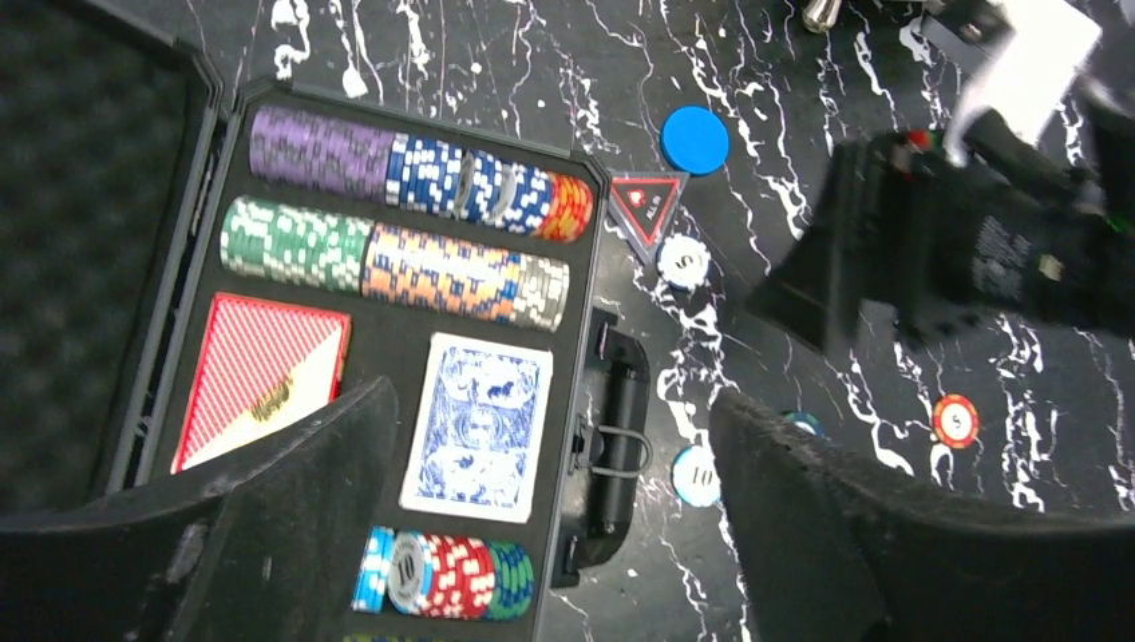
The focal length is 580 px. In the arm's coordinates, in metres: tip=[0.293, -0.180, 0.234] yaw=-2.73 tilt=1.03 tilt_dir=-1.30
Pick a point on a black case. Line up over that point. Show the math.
Black case: at (388, 351)
Going straight down, the gripper lands at: (484, 400)
Error right in the picture ~ -0.049 m
Error up in the picture ~ 0.025 m
Picture right, in the arm's axes = (cos(yaw), sin(yaw)) = (cos(-2.73), sin(-2.73)) = (-0.916, -0.400)
Picture up, in the arm's axes = (-sin(yaw), cos(yaw)) = (0.400, -0.916)
Move = error right * picture right + error up * picture up = -0.049 * (-0.916, -0.400) + 0.025 * (0.400, -0.916) = (0.055, -0.003) m
Goal = tip + move = (0.293, -0.180) + (0.055, -0.003) = (0.348, -0.183) m
Length of the move = sqrt(0.055**2 + (-0.003)**2) = 0.055 m
Already lined up (within 0.02 m)? 0.055 >= 0.02, so no
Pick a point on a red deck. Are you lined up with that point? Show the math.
Red deck: at (261, 373)
Going straight down, the gripper lands at: (484, 400)
Error right in the picture ~ -0.109 m
Error up in the picture ~ 0.013 m
Picture right, in the arm's axes = (cos(yaw), sin(yaw)) = (cos(-2.73), sin(-2.73)) = (-0.916, -0.400)
Picture up, in the arm's axes = (-sin(yaw), cos(yaw)) = (0.400, -0.916)
Move = error right * picture right + error up * picture up = -0.109 * (-0.916, -0.400) + 0.013 * (0.400, -0.916) = (0.105, 0.032) m
Goal = tip + move = (0.293, -0.180) + (0.105, 0.032) = (0.398, -0.148) m
Length of the move = sqrt(0.105**2 + 0.032**2) = 0.110 m
Lined up (within 0.02 m)? 0.110 >= 0.02, so no
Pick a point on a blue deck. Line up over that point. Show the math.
Blue deck: at (478, 425)
Going straight down, the gripper lands at: (484, 400)
Error right in the picture ~ -0.002 m
Error up in the picture ~ -0.013 m
Picture right, in the arm's axes = (cos(yaw), sin(yaw)) = (cos(-2.73), sin(-2.73)) = (-0.916, -0.400)
Picture up, in the arm's axes = (-sin(yaw), cos(yaw)) = (0.400, -0.916)
Move = error right * picture right + error up * picture up = -0.002 * (-0.916, -0.400) + (-0.013) * (0.400, -0.916) = (-0.003, 0.013) m
Goal = tip + move = (0.293, -0.180) + (-0.003, 0.013) = (0.290, -0.167) m
Length of the move = sqrt((-0.003)**2 + 0.013**2) = 0.013 m
Already lined up (within 0.02 m)? 0.013 < 0.02, so yes
